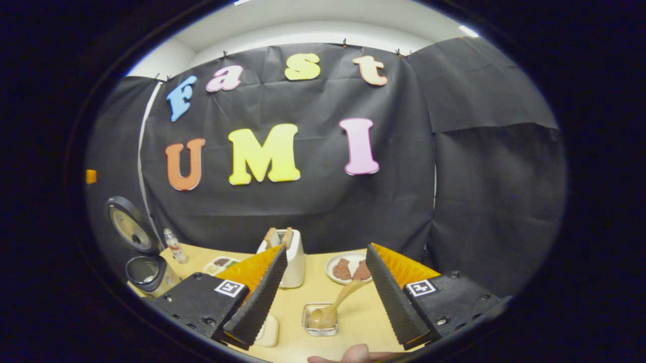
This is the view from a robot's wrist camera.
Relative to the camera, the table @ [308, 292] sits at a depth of 40.9 cm.
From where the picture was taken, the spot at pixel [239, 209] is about 70.6 cm away.
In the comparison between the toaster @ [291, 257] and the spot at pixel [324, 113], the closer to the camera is the toaster @ [291, 257].
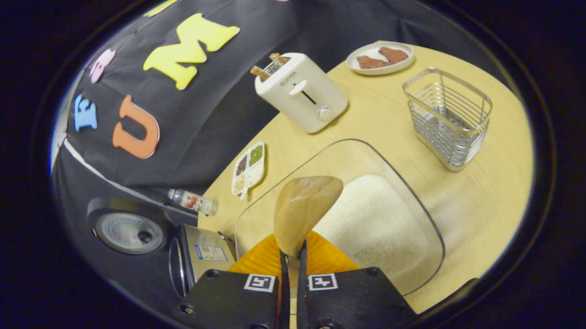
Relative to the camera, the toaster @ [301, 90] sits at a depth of 25.4 cm.
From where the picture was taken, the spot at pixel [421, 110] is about 14.6 cm away.
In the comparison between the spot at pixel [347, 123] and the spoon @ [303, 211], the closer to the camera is the spoon @ [303, 211].
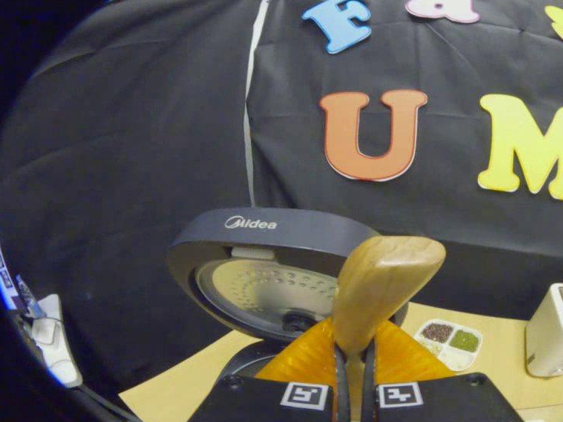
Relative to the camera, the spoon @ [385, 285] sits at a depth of 7.4 cm.
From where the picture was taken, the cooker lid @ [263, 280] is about 22.0 cm away.
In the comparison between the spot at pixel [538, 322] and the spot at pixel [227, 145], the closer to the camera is the spot at pixel [538, 322].
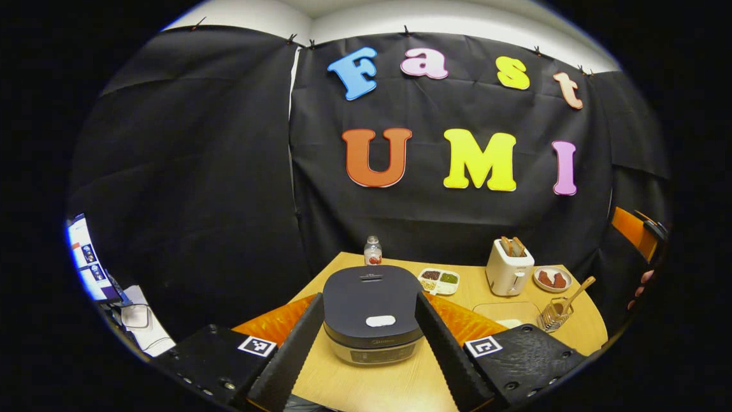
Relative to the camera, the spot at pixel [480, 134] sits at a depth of 73.5 cm.
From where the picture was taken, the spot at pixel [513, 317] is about 38.5 cm away.
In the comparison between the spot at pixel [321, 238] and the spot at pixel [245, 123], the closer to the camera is the spot at pixel [245, 123].
